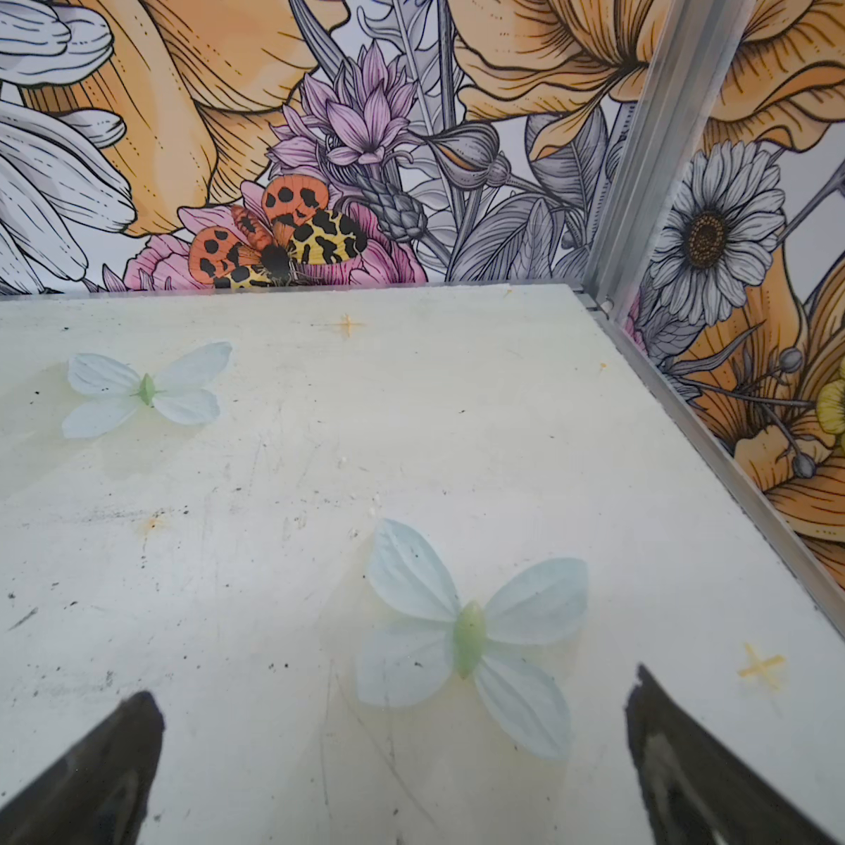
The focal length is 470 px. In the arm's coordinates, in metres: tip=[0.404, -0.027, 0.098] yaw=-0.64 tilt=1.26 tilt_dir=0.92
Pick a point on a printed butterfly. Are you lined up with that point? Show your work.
Printed butterfly: pixel (470, 636)
Where the gripper would land if it went straight down: (382, 812)
Gap right in the picture: about 0.037 m
Gap up in the picture: about 0.057 m
Picture right, in the arm's axes = (cos(yaw), sin(yaw)) = (cos(-0.64), sin(-0.64)) = (0.802, -0.597)
Picture up, in the arm's axes = (-sin(yaw), cos(yaw)) = (0.597, 0.802)
Move = gap right * picture right + gap up * picture up = 0.037 * (0.802, -0.597) + 0.057 * (0.597, 0.802) = (0.064, 0.024) m
New position = tip + move = (0.404, -0.027) + (0.064, 0.024) = (0.468, -0.003) m
Length of the move = sqrt(0.064^2 + 0.024^2) = 0.068 m
Lined up (within 0.02 m)? 0.068 >= 0.02, so no
